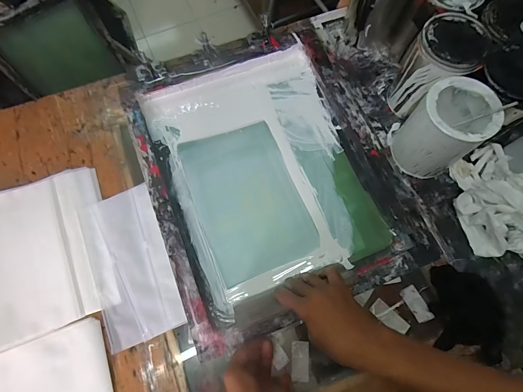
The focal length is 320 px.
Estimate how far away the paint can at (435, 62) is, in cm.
56.1
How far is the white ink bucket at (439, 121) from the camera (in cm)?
53.6
